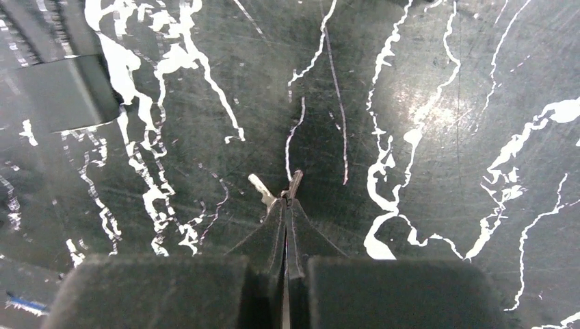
The depth of the spot at (228, 212) is 17.4 cm.
distance from the spot at (274, 123) to the spot at (496, 260) is roughly 13.5 cm
The spot at (496, 260) is at a depth of 15.4 cm.
The vector from the spot at (481, 26) to the spot at (228, 212) has a length of 14.8 cm.
Checking the spot at (481, 26) against the spot at (511, 177), the one with less depth is the spot at (481, 26).
The real-world distance between the spot at (511, 177) and the spot at (476, 179) is approximately 1.4 cm.
In this image, the depth of the spot at (273, 160) is roughly 15.1 cm.
Relative to the camera, the spot at (476, 179) sits at a depth of 13.5 cm.
